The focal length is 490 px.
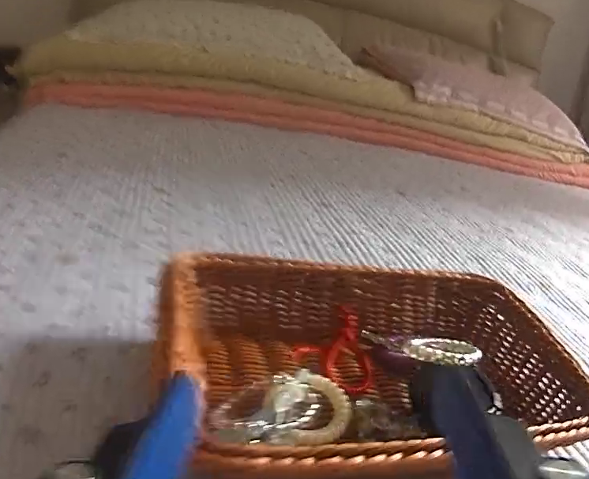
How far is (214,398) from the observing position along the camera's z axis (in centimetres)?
29.1

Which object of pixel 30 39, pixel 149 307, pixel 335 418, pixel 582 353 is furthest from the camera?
pixel 30 39

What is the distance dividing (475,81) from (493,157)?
0.233 meters

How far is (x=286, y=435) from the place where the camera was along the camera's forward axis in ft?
0.832

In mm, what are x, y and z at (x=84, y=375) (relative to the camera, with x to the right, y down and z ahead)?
(-142, 89, 297)

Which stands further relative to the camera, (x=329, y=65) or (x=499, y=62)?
(x=499, y=62)

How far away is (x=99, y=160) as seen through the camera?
685 mm

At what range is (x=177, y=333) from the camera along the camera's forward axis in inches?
10.34

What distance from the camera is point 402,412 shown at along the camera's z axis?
29.6cm

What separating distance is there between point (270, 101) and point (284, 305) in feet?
2.812

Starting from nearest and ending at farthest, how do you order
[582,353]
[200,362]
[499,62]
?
[200,362] < [582,353] < [499,62]

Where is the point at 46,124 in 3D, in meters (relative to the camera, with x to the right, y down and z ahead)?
(-0.475, -0.221, 0.827)

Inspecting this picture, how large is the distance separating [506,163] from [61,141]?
46.13 inches

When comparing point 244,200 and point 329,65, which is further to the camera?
point 329,65

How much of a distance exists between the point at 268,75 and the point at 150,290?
83.5 centimetres

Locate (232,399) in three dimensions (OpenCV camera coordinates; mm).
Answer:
(-38, 96, 282)

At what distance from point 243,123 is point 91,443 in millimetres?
943

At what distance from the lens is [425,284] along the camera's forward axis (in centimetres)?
39.3

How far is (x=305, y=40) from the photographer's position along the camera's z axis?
1.188 meters

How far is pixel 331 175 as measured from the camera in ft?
2.831

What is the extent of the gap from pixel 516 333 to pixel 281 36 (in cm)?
101.4

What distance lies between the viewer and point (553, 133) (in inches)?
53.80

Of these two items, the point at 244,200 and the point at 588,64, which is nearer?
the point at 244,200
